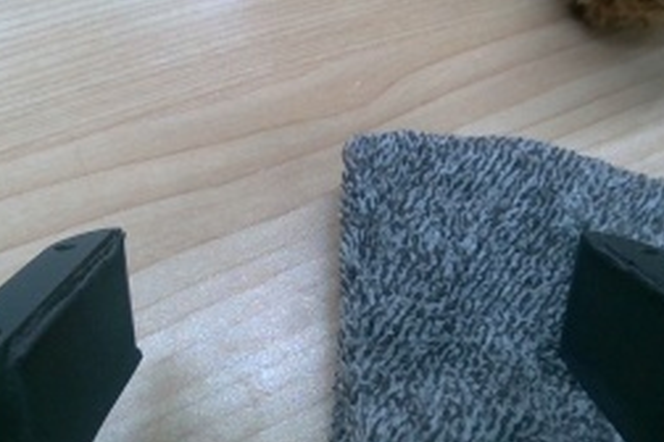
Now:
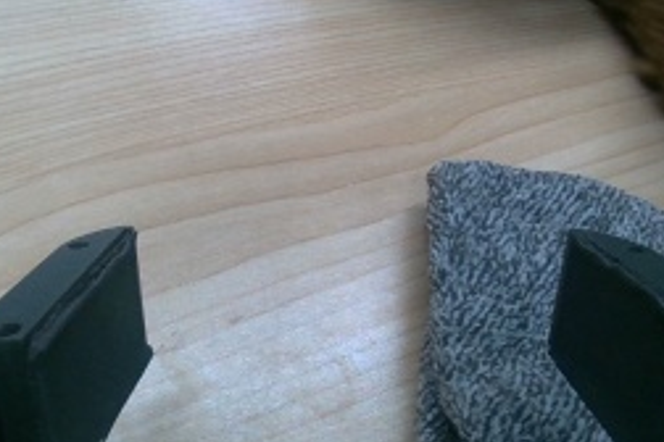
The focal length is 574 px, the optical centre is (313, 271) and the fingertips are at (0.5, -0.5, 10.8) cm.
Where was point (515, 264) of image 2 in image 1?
[438, 254]
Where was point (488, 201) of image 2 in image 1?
[407, 179]
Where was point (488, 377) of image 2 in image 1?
[401, 397]
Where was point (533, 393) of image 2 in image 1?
[450, 416]
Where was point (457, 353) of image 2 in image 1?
[364, 370]
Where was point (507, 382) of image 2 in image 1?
[423, 402]
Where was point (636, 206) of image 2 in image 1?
[588, 169]
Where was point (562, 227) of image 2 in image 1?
[496, 204]
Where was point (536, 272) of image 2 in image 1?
[464, 261]
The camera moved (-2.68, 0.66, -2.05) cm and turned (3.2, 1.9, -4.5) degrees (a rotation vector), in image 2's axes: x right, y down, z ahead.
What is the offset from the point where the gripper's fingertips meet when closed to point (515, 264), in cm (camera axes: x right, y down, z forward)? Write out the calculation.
In image 1: (438, 254)
Lens distortion: small
Corrected for the turn = (438, 254) rotated by (-3.2, -1.9, 4.5) degrees = (418, 295)
Parallax in x = 418 − 515 = -97 px
Pixels from centre = 418 − 313 = 105 px
Depth = (focal length × move right − pixels from centre × move ahead) ÷ parallax = (574 × (-2.68) − 105 × (-2.05)) ÷ (-97) = (-1538.32 − (-215.25)) ÷ (-97) = -1323.07 ÷ (-97) = 13.6 cm
Right of the camera = (x − centre x) × depth ÷ focal length = (515 − 313) × 13.6 ÷ 574 = 4.8 cm
Down from the camera = (y − centre y) × depth ÷ focal length = (264 − 271) × 13.6 ÷ 574 = -0.2 cm
From the fingertips = (right, down, depth) − fingertips = (4.8, -0.2, 13.6) − (0.5, -0.5, 10.8) = (4.3, 0.3, 2.8) cm
Between the fingers? no
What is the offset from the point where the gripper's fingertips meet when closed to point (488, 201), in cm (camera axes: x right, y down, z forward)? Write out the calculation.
In image 1: (407, 179)
Lens distortion: small
Corrected for the turn = (407, 179) rotated by (-3.2, -1.9, 4.5) degrees = (393, 219)
Parallax in x = 393 − 488 = -95 px
Pixels from centre = 393 − 313 = 80 px
Depth = (focal length × move right − pixels from centre × move ahead) ÷ parallax = (574 × (-2.68) − 80 × (-2.05)) ÷ (-95) = (-1538.32 − (-164)) ÷ (-95) = -1374.32 ÷ (-95) = 14.5 cm
Right of the camera = (x − centre x) × depth ÷ focal length = (488 − 313) × 14.5 ÷ 574 = 4.4 cm
Down from the camera = (y − centre y) × depth ÷ focal length = (201 − 271) × 14.5 ÷ 574 = -1.8 cm
From the fingertips = (right, down, depth) − fingertips = (4.4, -1.8, 14.5) − (0.5, -0.5, 10.8) = (3.9, -1.3, 3.7) cm
Between the fingers? no
